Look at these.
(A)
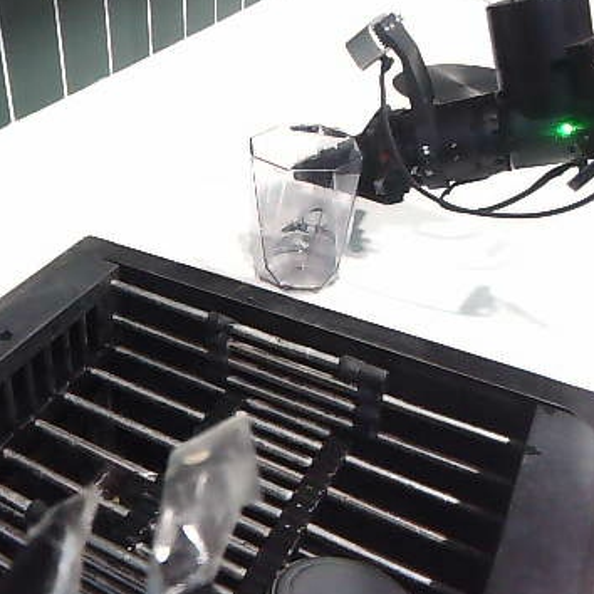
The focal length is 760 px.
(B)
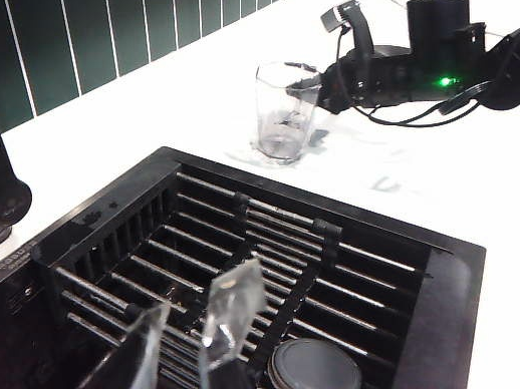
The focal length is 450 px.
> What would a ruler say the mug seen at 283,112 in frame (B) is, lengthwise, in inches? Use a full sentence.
The longest measurement of the mug seen at 283,112 in frame (B) is around 4.9 inches.
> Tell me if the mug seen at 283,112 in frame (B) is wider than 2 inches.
yes
